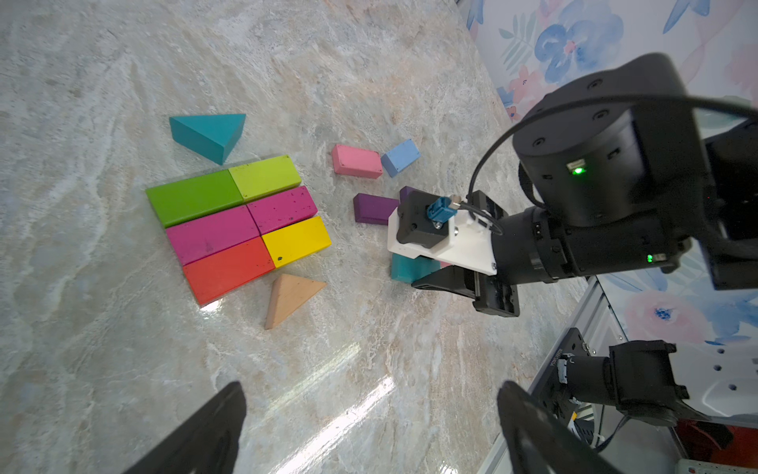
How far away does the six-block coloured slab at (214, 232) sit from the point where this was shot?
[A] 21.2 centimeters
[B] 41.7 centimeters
A
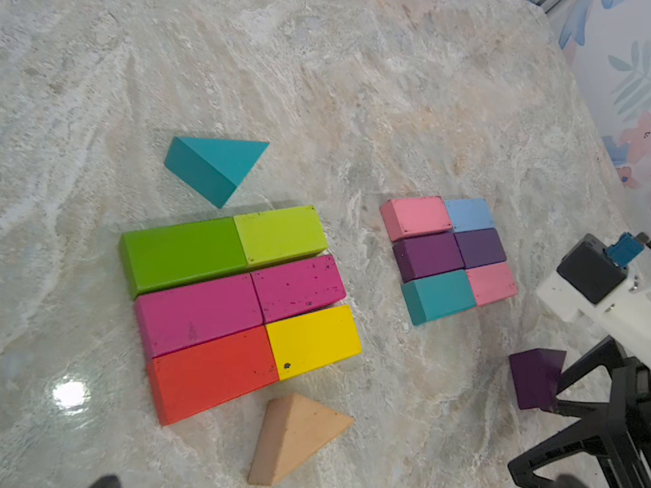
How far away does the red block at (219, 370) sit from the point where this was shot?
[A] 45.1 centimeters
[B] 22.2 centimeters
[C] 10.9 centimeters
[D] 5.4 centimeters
B
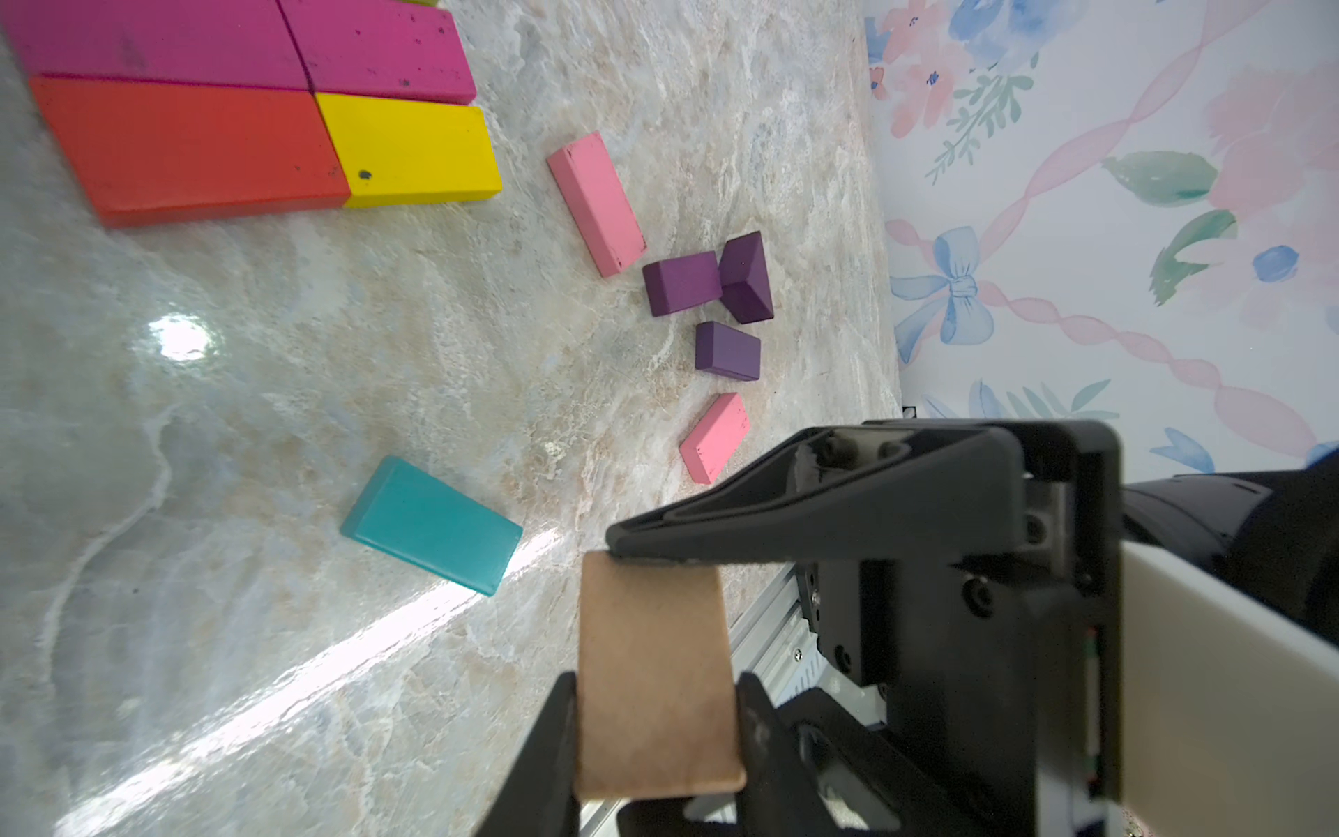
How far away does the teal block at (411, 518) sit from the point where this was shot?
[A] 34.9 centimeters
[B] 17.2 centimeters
B
